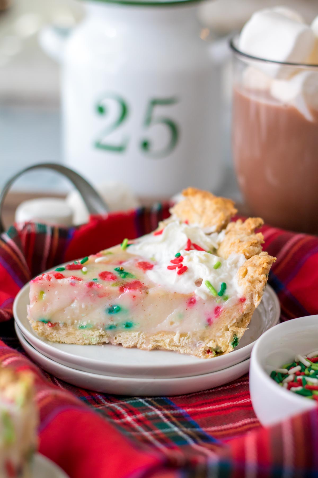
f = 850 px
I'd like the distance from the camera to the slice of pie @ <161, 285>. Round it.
46 cm
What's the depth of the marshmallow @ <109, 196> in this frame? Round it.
62 cm
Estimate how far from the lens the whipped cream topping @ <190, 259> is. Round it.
47 cm
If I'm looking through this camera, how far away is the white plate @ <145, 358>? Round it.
45 cm
